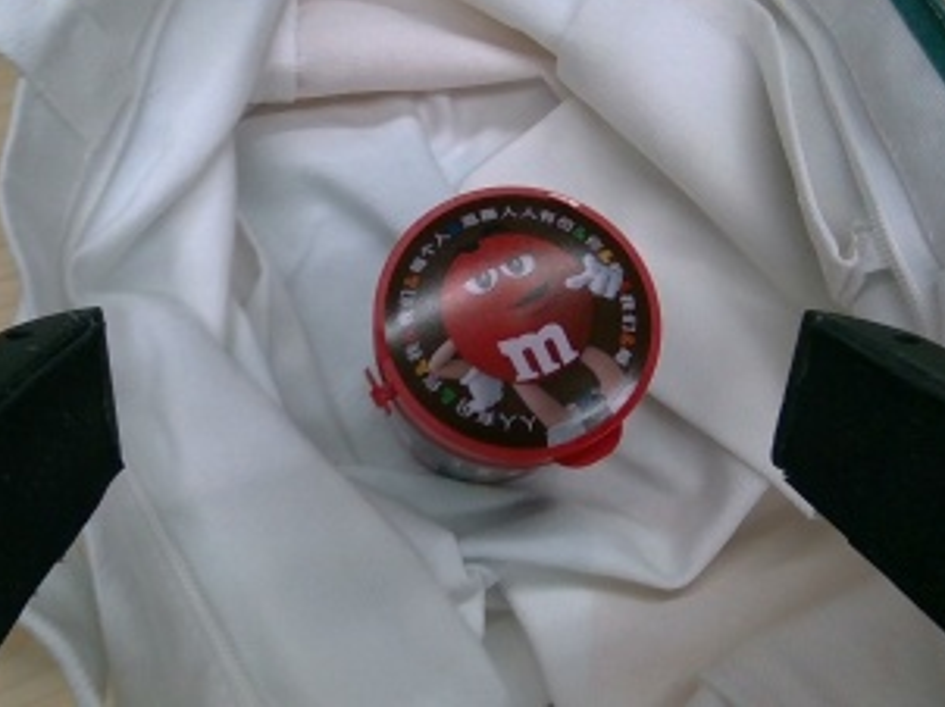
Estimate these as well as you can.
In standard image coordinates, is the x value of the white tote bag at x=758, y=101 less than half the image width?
no

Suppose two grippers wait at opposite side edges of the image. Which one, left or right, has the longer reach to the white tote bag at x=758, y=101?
left

